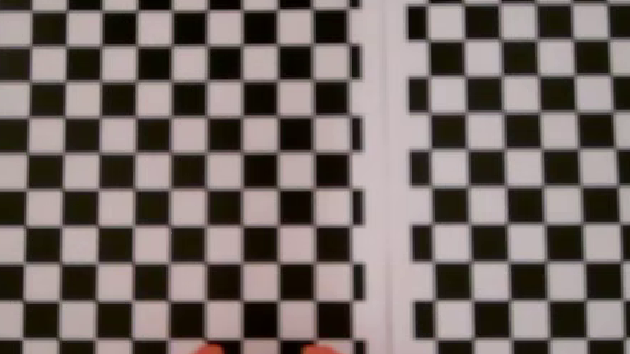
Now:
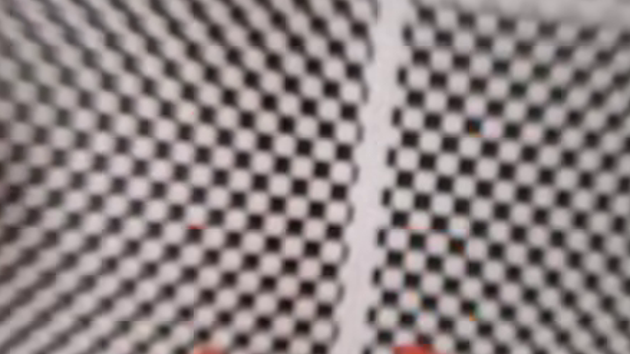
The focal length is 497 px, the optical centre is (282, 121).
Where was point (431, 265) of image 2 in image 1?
[515, 286]
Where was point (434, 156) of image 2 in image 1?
[493, 92]
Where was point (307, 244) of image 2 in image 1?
[294, 274]
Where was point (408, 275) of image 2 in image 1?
[475, 308]
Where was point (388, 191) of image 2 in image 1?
[421, 163]
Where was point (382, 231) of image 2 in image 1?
[421, 235]
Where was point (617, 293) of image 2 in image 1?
out of view
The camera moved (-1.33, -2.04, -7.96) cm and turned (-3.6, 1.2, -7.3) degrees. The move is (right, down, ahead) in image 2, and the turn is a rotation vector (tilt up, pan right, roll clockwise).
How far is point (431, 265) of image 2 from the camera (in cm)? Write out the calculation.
Same point in image 1: (515, 286)
Lens distortion: small
With the camera's turn undone = (515, 286) rotated by (3.6, -1.2, 7.3) degrees = (478, 277)
Disparity in x = 478 − 431 = 47 px
Pixels from centre = 478 − 282 = 196 px
Depth = (focal length × move right − pixels from centre × move ahead) / disparity = (497 × (-1.33) − 196 × (-7.96)) / 47 = (-661.01 − (-1560.16)) / 47 = 899.15 / 47 = 19.1 cm
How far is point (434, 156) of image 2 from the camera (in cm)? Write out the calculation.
Same point in image 1: (493, 92)
Lens distortion: small
With the camera's turn undone = (493, 92) rotated by (3.6, -1.2, 7.3) degrees = (486, 87)
Disparity in y = 87 − 156 = -69 px
Pixels from centre = 87 − 121 = -34 px
Depth = (focal length × move down − pixels from centre × move ahead) / disparity = (497 × (-2.04) − (-34) × (-7.96)) / (-69) = (-1013.88 − 270.64) / (-69) = -1284.52 / (-69) = 18.6 cm
